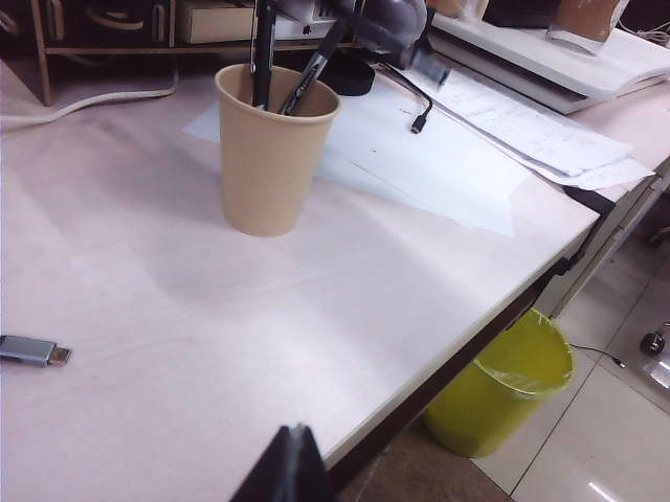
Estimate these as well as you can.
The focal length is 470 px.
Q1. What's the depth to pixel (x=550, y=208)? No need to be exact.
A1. About 46 centimetres

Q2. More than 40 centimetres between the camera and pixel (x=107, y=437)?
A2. No

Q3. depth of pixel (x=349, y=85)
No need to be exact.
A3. About 56 centimetres

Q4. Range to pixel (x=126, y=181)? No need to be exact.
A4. About 33 centimetres

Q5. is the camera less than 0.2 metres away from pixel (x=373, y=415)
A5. No

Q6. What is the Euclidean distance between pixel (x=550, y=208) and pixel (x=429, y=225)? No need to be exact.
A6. About 15 centimetres

